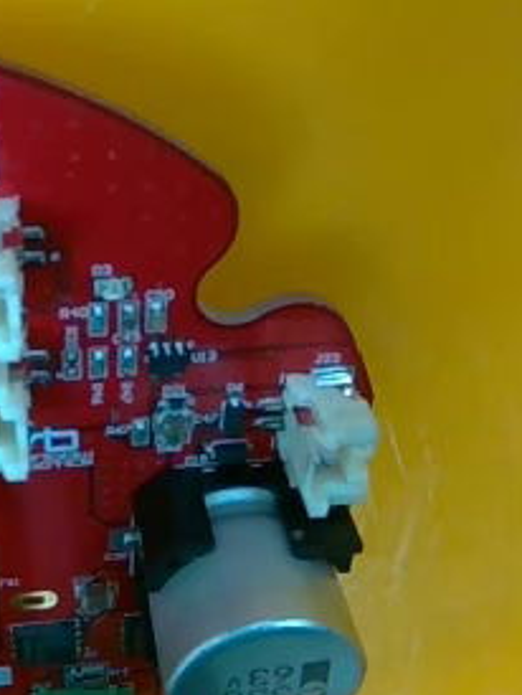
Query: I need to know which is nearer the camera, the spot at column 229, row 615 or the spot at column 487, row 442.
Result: spot at column 229, row 615
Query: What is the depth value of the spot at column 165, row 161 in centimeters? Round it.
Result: 7
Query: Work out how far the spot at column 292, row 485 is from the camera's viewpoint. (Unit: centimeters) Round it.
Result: 9
